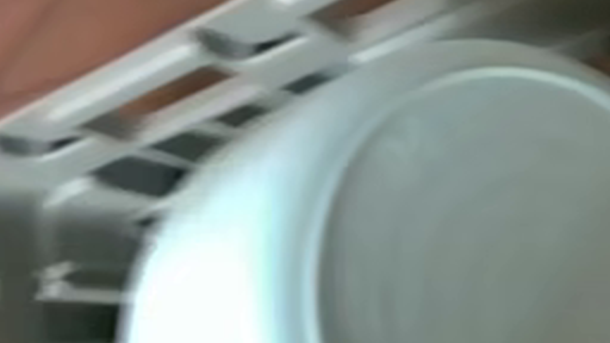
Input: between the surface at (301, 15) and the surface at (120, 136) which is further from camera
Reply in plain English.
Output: Depth comparison of the surface at (301, 15) and the surface at (120, 136): the farther is the surface at (120, 136).
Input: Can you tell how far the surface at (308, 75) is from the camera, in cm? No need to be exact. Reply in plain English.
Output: Along the camera's viewing axis, the surface at (308, 75) is 26 cm out.
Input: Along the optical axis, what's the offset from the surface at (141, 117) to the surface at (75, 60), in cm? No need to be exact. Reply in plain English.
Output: The additional distance from the camera to the surface at (75, 60), beyond the surface at (141, 117), is 15 cm.
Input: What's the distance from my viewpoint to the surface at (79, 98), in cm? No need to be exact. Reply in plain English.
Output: Relative to the camera, the surface at (79, 98) sits at a depth of 26 cm.
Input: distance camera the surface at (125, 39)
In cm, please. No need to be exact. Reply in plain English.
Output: The depth at the surface at (125, 39) is 41 cm.
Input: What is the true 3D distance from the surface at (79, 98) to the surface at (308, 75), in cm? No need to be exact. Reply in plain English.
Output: distance from the surface at (79, 98) to the surface at (308, 75) is roughly 7 cm
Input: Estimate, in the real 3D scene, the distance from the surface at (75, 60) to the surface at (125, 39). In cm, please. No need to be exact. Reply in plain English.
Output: The surface at (125, 39) lies at a distance from the surface at (75, 60) of about 4 cm.
